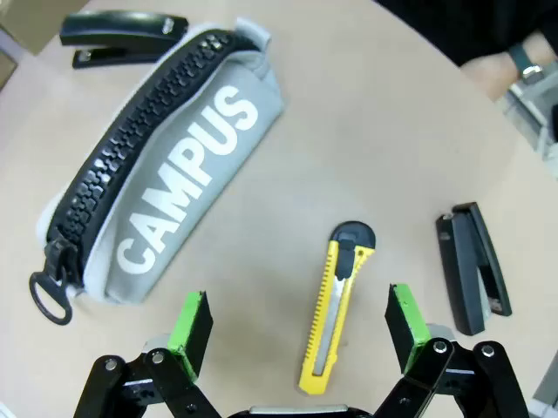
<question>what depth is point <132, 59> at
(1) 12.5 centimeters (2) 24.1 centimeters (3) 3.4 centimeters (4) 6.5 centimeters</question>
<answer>(2) 24.1 centimeters</answer>
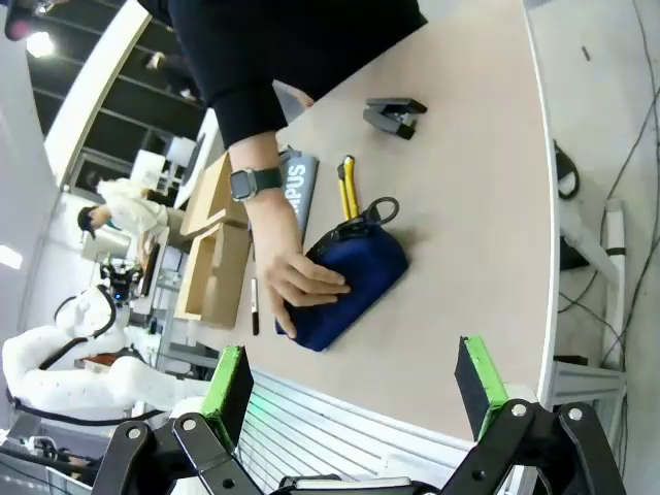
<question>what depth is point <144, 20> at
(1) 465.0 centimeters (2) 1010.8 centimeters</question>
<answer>(1) 465.0 centimeters</answer>
